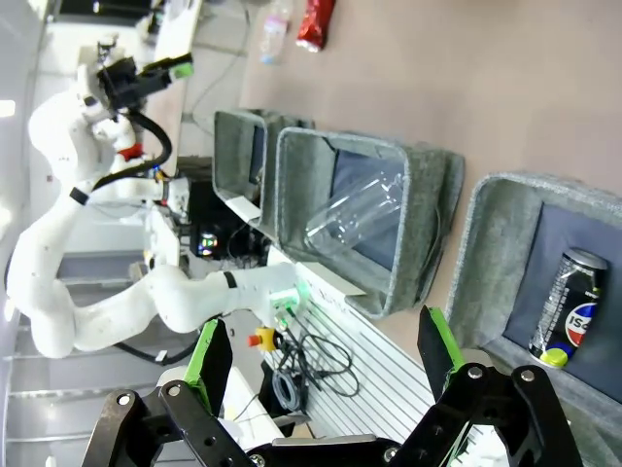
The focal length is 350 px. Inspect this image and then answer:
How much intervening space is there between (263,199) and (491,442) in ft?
2.054

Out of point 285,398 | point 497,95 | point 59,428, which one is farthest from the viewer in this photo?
point 59,428

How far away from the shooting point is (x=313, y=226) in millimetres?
657

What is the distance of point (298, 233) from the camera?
2.139 ft

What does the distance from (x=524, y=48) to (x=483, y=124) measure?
0.372ft

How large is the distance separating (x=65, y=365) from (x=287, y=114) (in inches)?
144.56

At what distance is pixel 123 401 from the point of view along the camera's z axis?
0.291 ft

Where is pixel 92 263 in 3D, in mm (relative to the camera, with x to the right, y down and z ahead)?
(-3368, 351, 4752)

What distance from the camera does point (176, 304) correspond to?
0.798 meters

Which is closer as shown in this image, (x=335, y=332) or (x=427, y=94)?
(x=427, y=94)

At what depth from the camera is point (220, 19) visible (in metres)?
2.018

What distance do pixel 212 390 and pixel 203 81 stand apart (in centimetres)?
243.4

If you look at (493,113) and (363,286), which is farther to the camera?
(363,286)

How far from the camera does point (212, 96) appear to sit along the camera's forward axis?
222.0 cm

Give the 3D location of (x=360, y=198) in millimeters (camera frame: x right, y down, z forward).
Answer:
(80, -68, 575)

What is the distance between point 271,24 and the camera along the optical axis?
715 millimetres

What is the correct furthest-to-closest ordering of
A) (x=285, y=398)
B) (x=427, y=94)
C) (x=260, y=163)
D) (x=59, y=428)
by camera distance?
1. (x=59, y=428)
2. (x=285, y=398)
3. (x=260, y=163)
4. (x=427, y=94)

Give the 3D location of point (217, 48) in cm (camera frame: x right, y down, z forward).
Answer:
(-65.0, -132.7, 214.8)

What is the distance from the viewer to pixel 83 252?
479.3 cm

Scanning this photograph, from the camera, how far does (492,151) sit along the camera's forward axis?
38.2cm

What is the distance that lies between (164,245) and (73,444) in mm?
2077

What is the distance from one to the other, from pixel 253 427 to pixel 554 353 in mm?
1020

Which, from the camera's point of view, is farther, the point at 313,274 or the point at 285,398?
the point at 285,398
